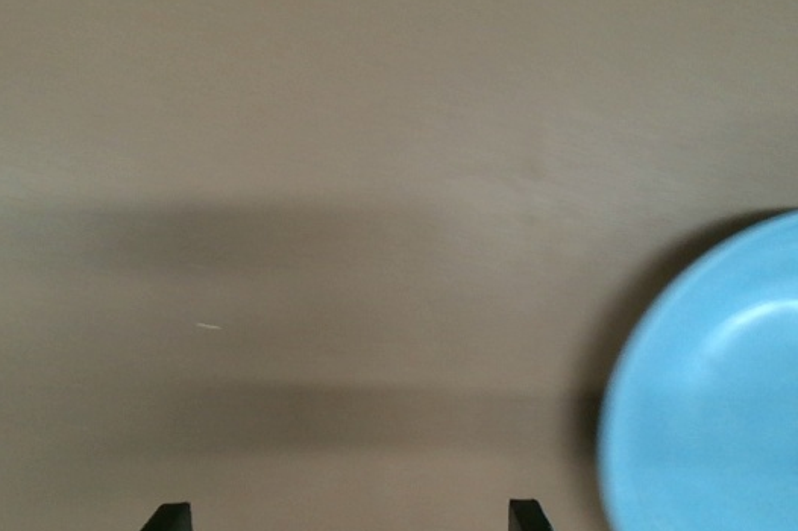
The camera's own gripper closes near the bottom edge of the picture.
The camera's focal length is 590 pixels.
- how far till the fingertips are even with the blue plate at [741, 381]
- 9.8 centimeters
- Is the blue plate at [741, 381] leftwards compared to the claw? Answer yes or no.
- no
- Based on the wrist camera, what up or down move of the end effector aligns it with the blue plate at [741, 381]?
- up 1.2 centimeters
